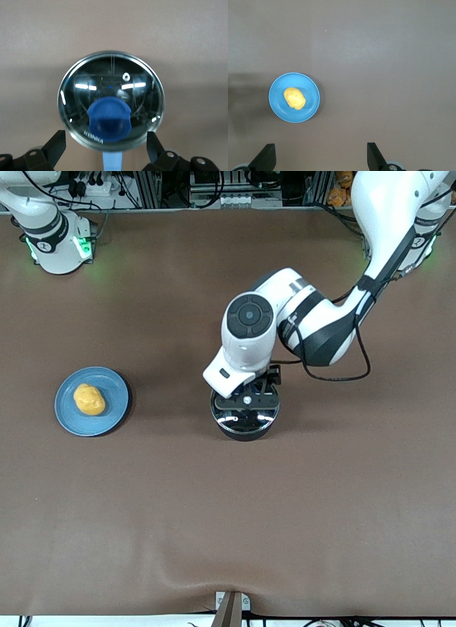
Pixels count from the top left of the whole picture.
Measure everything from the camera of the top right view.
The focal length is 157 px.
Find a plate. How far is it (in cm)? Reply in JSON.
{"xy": [313, 110], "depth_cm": 61.7}
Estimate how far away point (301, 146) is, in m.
0.66
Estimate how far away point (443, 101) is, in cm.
62.5
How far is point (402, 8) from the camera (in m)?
0.57
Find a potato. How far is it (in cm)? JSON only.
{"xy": [294, 97], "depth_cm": 57.0}
